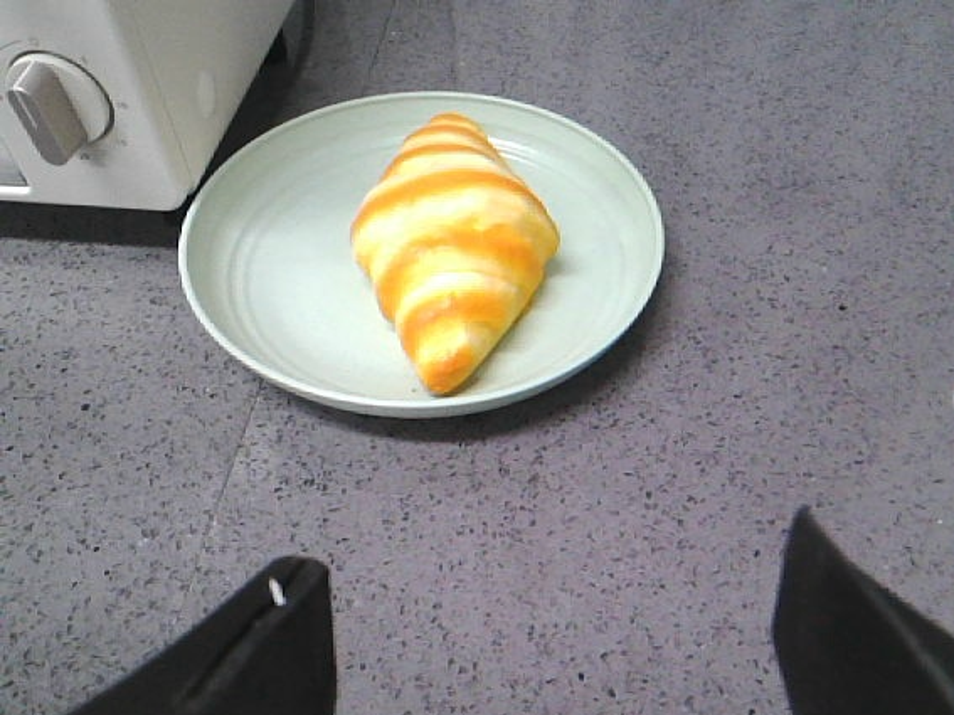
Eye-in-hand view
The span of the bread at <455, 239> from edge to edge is 7.4 cm.
